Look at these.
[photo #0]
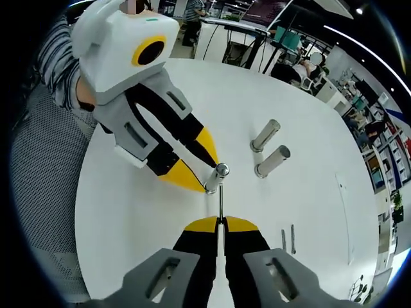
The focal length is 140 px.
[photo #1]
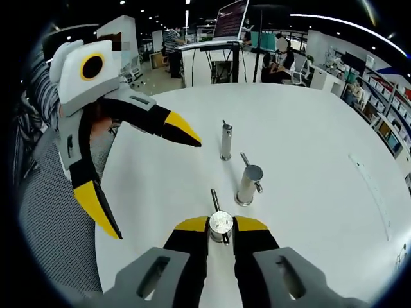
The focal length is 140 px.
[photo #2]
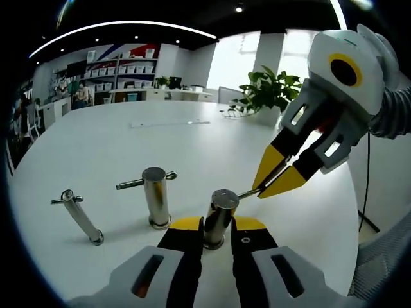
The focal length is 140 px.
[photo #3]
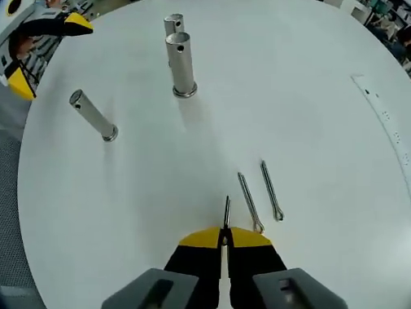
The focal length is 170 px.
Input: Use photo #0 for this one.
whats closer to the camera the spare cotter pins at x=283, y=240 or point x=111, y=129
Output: Point x=111, y=129
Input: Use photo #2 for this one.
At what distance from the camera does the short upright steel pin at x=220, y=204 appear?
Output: 0.089 m
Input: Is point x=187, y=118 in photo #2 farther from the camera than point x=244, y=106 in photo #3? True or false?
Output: True
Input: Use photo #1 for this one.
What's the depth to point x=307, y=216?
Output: 0.149 m
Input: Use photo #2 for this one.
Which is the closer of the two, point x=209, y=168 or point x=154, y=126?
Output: Point x=209, y=168
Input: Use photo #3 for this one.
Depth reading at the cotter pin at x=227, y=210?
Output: 0.127 m
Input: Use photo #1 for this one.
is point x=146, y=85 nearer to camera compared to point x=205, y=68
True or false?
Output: False
